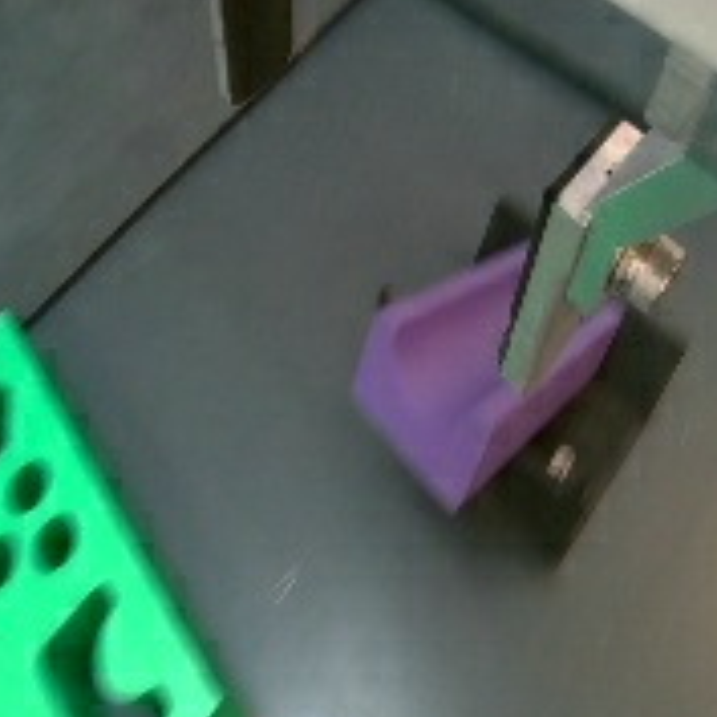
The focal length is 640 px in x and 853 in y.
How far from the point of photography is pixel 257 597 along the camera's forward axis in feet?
1.13

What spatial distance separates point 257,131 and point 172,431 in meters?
0.19

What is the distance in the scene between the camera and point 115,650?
293 mm

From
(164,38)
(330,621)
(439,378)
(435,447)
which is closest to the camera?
(435,447)

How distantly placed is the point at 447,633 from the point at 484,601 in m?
0.02

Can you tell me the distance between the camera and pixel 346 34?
50.5 centimetres

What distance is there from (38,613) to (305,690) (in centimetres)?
13.4

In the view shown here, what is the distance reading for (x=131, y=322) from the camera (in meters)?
0.42

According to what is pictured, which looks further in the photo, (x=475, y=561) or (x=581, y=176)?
(x=475, y=561)

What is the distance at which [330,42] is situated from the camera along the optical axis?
504mm

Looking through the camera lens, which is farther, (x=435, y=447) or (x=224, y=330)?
(x=224, y=330)

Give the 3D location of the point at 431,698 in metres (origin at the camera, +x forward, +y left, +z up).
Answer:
(0.318, -0.036, -0.125)

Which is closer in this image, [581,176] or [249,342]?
[581,176]

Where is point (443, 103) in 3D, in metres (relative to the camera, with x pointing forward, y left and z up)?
(0.465, -0.063, 0.142)

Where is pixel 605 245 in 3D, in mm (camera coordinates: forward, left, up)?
(106, -41, 14)

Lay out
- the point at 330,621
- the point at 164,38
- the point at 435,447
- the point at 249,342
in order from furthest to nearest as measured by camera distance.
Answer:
the point at 164,38 > the point at 249,342 > the point at 330,621 > the point at 435,447

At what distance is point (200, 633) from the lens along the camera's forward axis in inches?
13.45

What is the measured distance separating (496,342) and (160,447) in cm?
20.8

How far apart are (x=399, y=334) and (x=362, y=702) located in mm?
150

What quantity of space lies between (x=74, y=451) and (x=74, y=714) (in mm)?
98

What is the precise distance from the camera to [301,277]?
1.380 ft

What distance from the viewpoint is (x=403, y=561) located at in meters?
0.34

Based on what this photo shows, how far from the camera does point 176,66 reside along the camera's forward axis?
0.45 metres
